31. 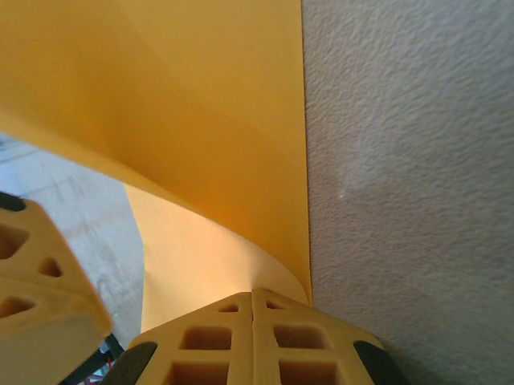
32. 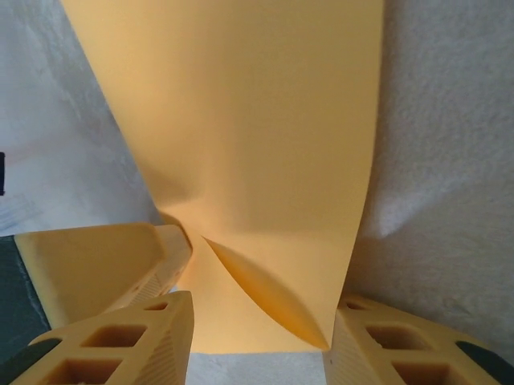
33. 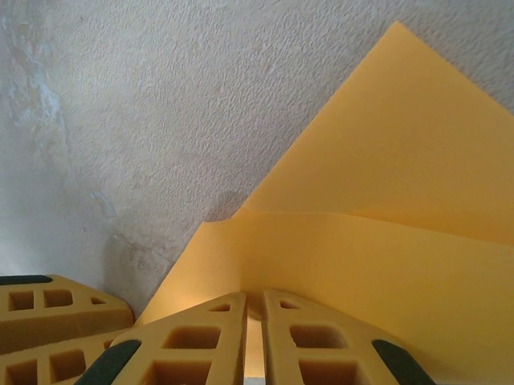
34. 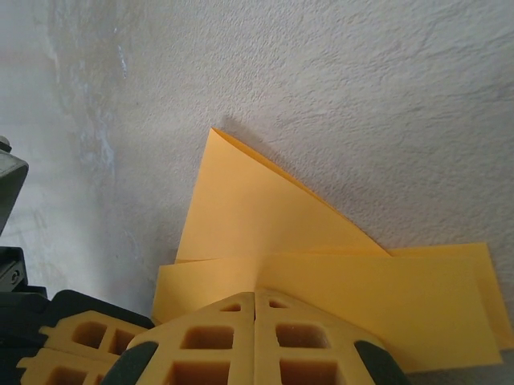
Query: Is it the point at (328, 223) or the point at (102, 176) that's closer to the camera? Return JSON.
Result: {"answer": "point at (328, 223)"}
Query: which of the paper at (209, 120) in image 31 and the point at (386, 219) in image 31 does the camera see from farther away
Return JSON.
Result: {"answer": "paper at (209, 120) in image 31"}
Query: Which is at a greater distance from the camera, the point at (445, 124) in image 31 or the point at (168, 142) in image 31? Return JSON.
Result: {"answer": "point at (168, 142) in image 31"}
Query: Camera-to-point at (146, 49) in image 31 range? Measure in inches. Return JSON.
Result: {"answer_in": 3.1}
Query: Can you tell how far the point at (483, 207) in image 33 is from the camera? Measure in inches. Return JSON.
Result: {"answer_in": 2.2}
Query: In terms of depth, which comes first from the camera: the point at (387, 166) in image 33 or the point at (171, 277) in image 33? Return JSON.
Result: {"answer": "point at (387, 166) in image 33"}
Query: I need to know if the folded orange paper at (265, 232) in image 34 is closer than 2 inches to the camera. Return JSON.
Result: {"answer": false}
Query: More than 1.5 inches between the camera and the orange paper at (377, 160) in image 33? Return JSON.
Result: {"answer": true}
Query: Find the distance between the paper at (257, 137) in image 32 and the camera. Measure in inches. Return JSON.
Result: {"answer_in": 3.4}
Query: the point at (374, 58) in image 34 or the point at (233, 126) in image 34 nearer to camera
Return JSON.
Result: {"answer": "point at (374, 58) in image 34"}
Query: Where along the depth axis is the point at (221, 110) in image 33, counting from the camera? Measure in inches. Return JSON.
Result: {"answer_in": 3.2}
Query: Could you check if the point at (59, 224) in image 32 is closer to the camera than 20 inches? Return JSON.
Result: {"answer": true}
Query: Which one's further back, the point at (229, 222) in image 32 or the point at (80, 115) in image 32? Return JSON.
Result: {"answer": "point at (80, 115) in image 32"}
